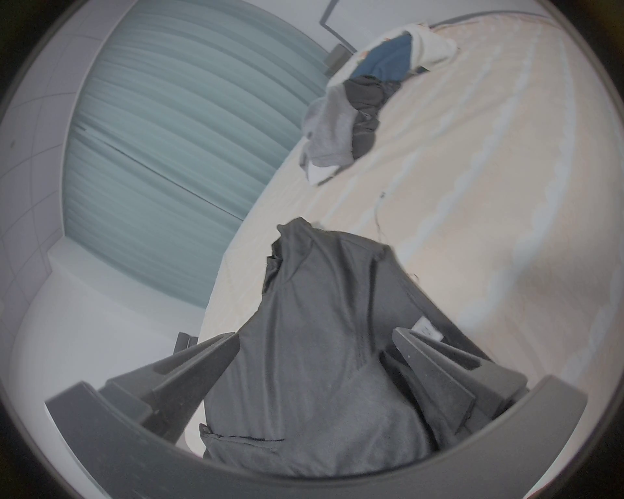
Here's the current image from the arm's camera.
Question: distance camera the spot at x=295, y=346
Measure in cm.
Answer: 19.8 centimetres

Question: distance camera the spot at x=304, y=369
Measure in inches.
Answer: 6.6 inches

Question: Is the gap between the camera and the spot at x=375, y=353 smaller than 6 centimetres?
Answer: no

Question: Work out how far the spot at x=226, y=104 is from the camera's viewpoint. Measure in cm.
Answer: 98.2 centimetres

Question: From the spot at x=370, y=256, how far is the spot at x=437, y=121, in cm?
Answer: 21.1 centimetres

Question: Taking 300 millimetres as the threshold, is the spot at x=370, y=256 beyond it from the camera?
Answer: no

